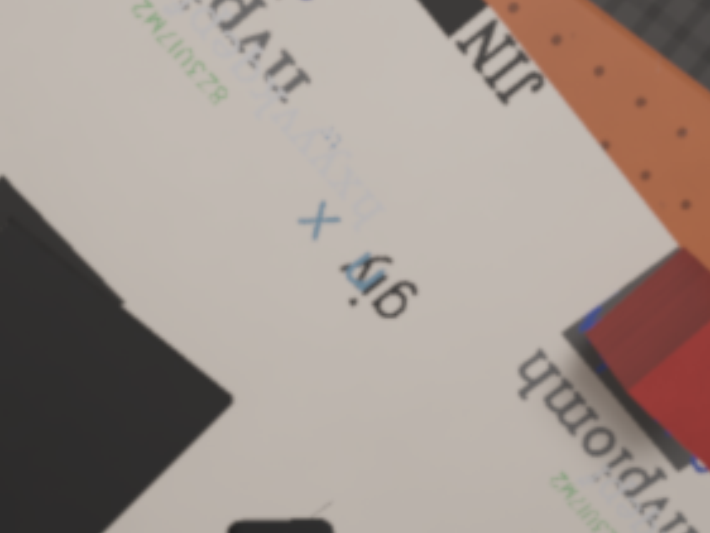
Question: From the viewpoint of this shot, is the tile @ (31, 405) under 0.18 m away? (Y/N)
Answer: N

Question: If you measured straight from the cube @ (703, 362) to the tile @ (31, 405) with a ruler, what would you get? Round it.
Answer: Approximately 0.19 m.

Question: Estimate the real-world distance between the surface at (536, 233) and the surface at (122, 170). Round it.
Answer: About 0.12 m.

Question: What distance separates the cube @ (703, 362) from the camera? Round it.
Answer: About 0.34 m.

